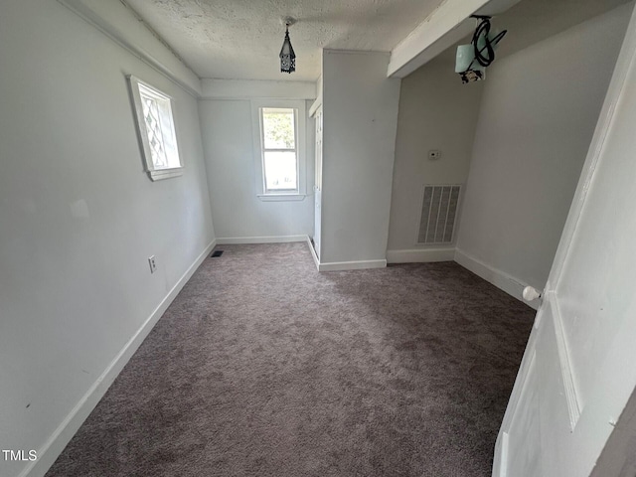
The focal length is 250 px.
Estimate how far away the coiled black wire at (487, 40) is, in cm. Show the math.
Edges: (485, 15), (485, 68)
Real size ≈ 30.0 cm
Size in the image = 68 - 15 = 53 px
Depth = focal length * real size / size in the image = 250 * 30.0 / 53 = 141.5 cm
